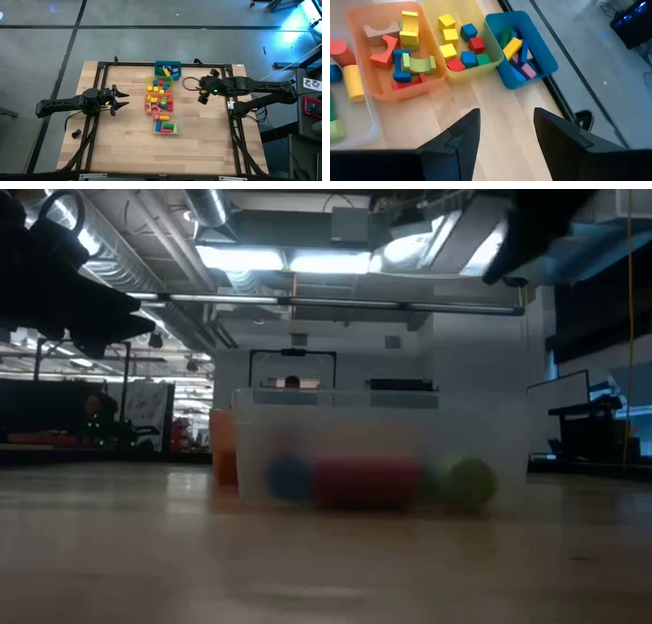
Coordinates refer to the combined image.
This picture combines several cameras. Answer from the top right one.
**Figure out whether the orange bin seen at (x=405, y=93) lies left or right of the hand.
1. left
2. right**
1

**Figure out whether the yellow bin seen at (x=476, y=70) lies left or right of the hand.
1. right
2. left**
2

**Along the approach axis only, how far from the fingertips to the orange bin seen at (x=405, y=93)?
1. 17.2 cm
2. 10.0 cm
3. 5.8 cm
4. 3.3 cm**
1

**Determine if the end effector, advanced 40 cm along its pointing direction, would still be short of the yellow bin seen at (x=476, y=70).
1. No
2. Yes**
1

